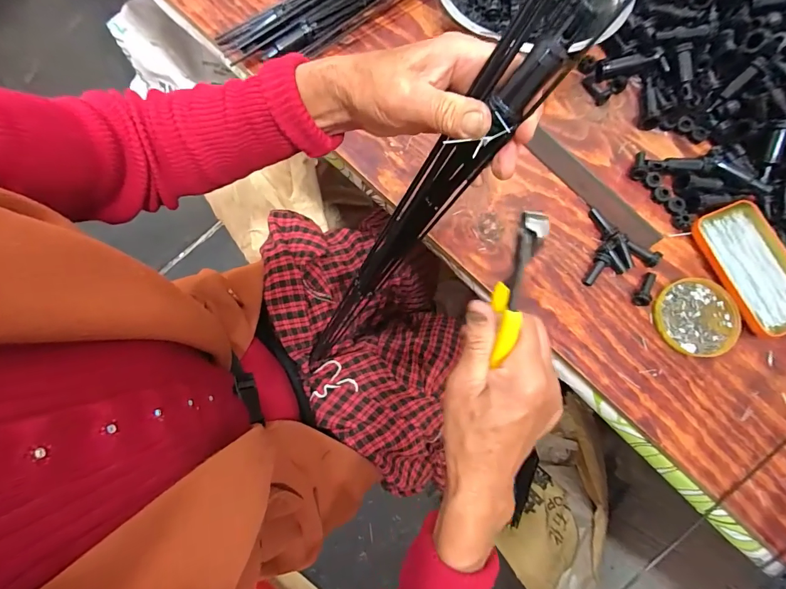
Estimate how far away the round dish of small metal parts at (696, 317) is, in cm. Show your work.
Endpoints: (652, 317), (741, 317)
Real size ≈ 9.5 cm
Size in pixels = 741 - 652 = 89 px
Focal length ≈ 380 px
Depth = focal length * real size / size in pixels = 380 * 9.5 / 89 = 40.6 cm
